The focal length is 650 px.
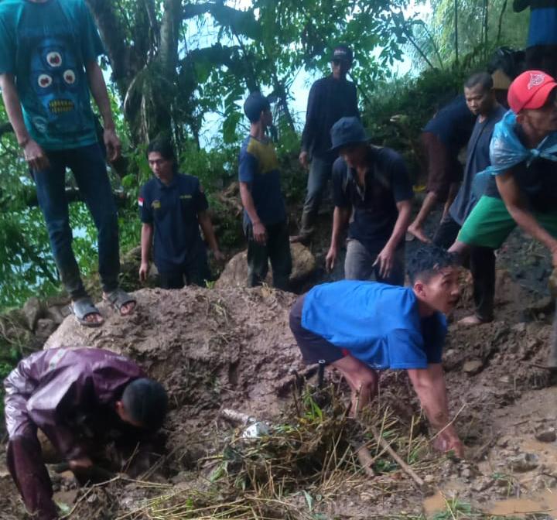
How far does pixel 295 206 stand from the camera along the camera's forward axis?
30.6 feet

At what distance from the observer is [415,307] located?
333 cm

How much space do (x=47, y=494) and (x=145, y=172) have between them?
240 inches

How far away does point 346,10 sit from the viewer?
10078 mm

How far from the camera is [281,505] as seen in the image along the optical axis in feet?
9.78

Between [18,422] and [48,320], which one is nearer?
[18,422]

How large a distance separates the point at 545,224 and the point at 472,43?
32.0ft

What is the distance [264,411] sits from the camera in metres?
4.27

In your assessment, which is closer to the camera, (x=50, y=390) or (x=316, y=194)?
(x=50, y=390)

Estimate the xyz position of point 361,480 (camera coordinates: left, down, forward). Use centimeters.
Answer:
(-40, 106, 314)

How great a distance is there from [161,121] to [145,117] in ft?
0.85

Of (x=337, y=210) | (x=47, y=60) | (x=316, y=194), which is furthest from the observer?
(x=316, y=194)

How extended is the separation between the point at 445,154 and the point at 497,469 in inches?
116

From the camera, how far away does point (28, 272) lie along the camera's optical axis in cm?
1129

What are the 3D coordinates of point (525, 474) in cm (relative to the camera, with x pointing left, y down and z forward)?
(-120, 104, 316)

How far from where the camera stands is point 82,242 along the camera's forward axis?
12.1m

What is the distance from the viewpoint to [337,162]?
5.03m

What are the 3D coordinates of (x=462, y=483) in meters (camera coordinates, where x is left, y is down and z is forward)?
(-0.85, 1.03, 3.00)

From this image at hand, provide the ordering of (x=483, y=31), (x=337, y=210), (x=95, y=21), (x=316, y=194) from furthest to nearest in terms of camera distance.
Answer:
(x=483, y=31) > (x=95, y=21) > (x=316, y=194) > (x=337, y=210)

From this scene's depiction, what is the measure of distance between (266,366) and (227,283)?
2.97m

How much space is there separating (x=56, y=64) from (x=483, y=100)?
9.68 feet

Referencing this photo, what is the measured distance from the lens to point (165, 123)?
9.77 meters
